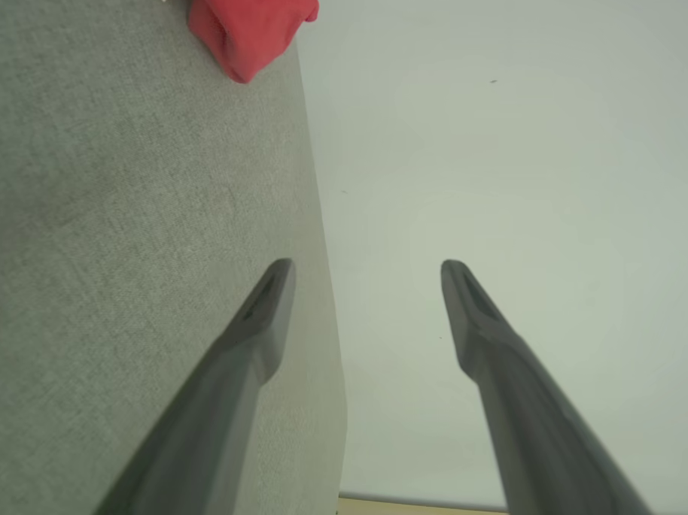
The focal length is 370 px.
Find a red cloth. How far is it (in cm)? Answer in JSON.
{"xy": [251, 8], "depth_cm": 16.3}
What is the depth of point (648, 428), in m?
0.93
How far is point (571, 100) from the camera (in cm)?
54.7
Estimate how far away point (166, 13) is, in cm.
15.9
